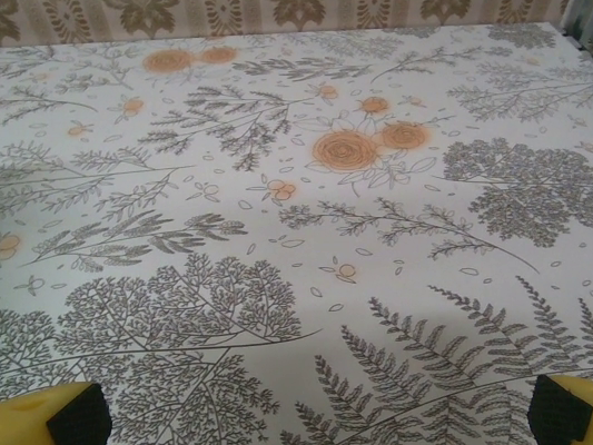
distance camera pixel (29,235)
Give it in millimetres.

233 mm.

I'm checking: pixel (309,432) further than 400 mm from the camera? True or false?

false

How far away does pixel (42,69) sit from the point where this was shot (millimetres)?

Roughly 354 mm.

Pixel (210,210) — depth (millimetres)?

About 240 mm.

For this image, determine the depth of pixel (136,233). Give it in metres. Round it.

I'd estimate 0.23 m.

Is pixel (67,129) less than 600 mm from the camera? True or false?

true

